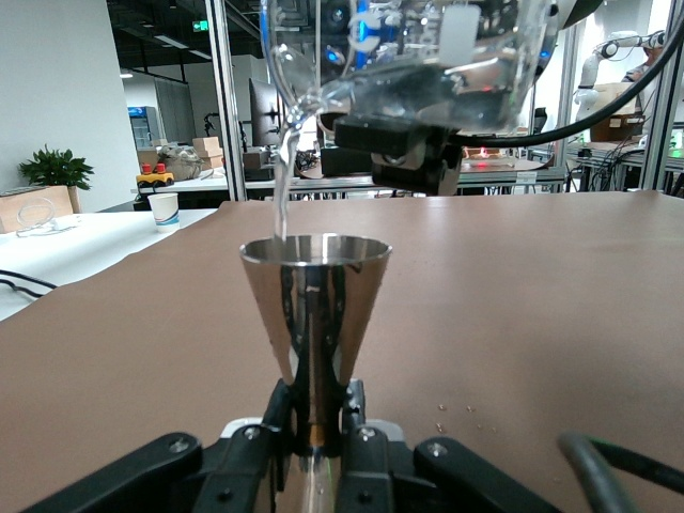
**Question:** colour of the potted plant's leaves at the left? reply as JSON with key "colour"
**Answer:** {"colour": "green"}

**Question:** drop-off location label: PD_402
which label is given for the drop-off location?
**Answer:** The drop-off location label is PD_402.

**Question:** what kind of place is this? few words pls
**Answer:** a robotics lab or workshop

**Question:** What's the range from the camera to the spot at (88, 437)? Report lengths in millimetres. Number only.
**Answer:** 297

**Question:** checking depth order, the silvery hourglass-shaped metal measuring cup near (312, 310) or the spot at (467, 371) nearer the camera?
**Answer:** silvery hourglass-shaped metal measuring cup near (312, 310)

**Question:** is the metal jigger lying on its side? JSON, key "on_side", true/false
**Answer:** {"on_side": false}

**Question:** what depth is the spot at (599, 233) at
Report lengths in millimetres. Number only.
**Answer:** 746

